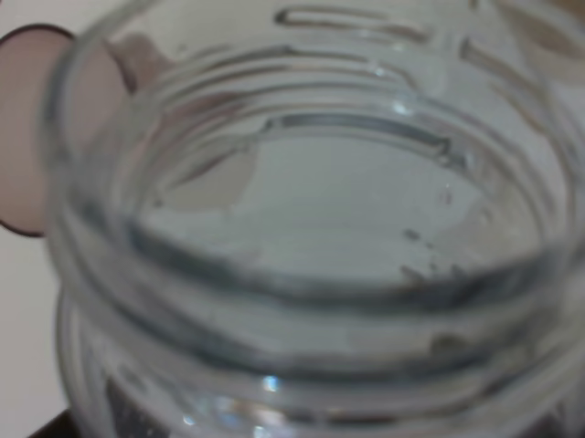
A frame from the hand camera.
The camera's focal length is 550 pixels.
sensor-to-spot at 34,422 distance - 27.5 cm
